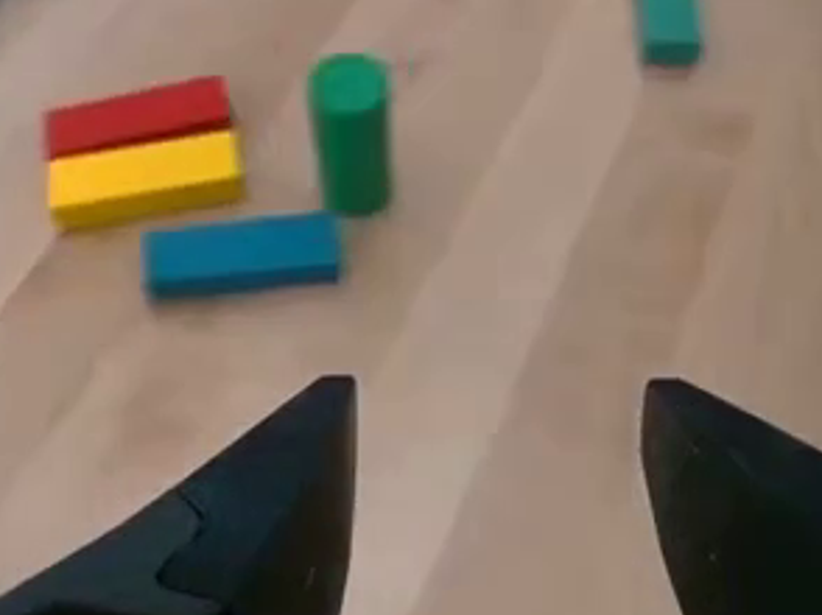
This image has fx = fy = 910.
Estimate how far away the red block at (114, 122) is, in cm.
36.4
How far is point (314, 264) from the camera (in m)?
0.336
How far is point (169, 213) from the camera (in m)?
0.363
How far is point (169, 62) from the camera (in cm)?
40.7
